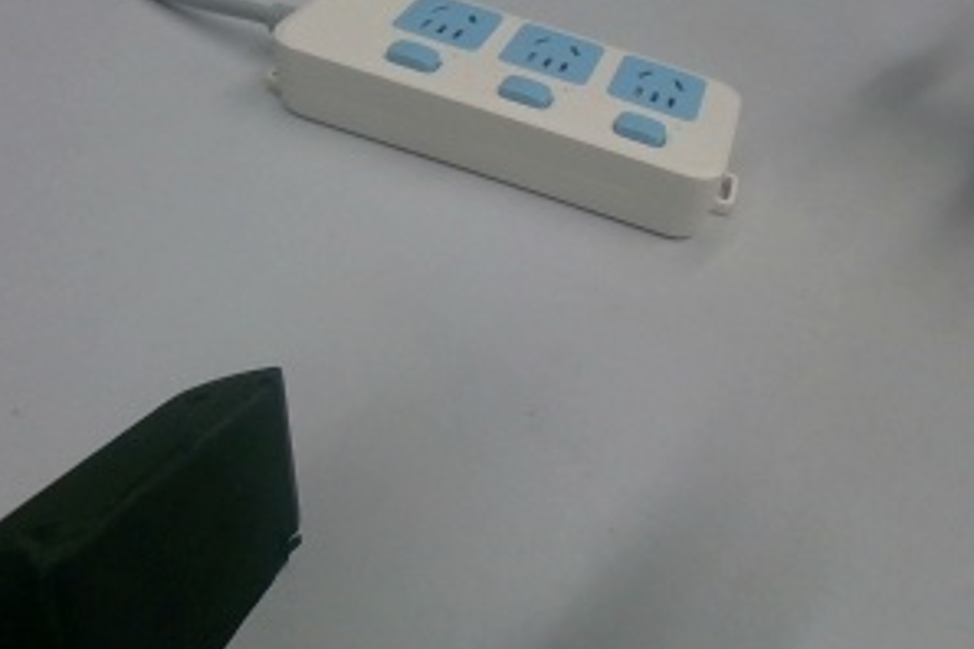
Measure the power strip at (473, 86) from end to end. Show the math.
Physical size ≈ 16.7 cm
Edges: (281, 23), (727, 169)
Size in the image = √((727 − 281)² + (169 − 23)²) = 469 px
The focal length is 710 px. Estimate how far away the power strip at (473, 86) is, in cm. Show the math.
Depth = focal length × physical size ÷ size in the image = 710 × 16.7 ÷ 469 = 25.3 cm
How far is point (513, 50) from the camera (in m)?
0.267
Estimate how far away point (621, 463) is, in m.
0.195
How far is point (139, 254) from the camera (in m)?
0.211
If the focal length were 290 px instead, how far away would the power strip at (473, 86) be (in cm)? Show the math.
Depth = focal length × physical size ÷ size in the image = 290 × 16.7 ÷ 469 = 10.3 cm
